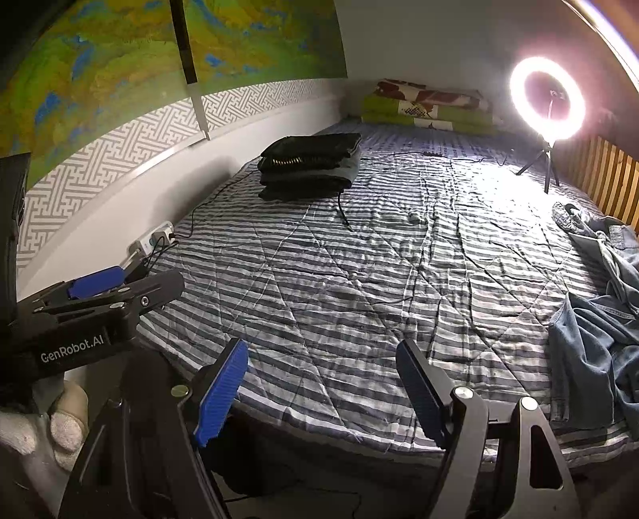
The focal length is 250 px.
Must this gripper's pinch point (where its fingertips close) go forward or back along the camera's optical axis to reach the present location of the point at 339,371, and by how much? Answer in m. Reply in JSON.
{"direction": "forward", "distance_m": 0.159}

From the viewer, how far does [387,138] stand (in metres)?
1.06

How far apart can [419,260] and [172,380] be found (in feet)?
1.48

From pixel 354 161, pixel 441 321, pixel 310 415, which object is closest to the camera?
pixel 310 415

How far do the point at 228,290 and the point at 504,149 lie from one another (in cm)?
132.9

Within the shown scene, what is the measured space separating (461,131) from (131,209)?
5.537 ft

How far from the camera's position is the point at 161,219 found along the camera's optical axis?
66.9 cm

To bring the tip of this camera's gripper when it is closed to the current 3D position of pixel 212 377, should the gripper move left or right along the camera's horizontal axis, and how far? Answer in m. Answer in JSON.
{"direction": "left", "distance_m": 0.045}

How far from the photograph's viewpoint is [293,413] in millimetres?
247

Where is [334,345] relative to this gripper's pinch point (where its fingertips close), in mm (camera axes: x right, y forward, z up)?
(18, 188, -55)

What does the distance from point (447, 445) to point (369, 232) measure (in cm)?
45.6

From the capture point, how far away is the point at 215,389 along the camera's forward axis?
83mm

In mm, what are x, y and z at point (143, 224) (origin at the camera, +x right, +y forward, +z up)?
(-545, 607, 159)

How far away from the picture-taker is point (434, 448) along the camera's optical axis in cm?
18.9

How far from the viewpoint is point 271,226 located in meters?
0.56

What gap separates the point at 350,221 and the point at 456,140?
99.0cm

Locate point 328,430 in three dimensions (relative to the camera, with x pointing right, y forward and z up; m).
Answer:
(0.009, 0.226, -0.164)

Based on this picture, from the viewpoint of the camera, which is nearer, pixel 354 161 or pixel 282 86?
pixel 354 161

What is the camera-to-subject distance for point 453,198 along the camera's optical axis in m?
0.53

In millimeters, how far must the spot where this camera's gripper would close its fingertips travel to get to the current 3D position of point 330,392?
173

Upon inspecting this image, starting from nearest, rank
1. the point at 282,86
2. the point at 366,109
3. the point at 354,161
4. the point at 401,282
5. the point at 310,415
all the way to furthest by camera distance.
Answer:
the point at 310,415, the point at 401,282, the point at 354,161, the point at 282,86, the point at 366,109

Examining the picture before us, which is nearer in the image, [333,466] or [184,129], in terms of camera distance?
[333,466]

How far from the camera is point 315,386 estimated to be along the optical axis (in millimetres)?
278

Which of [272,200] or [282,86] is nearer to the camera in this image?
[272,200]

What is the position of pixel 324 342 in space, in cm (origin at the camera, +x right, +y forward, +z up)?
(0.6, 32.3, -8.8)

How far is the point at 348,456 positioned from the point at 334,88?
1929mm

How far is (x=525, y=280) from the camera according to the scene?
318mm
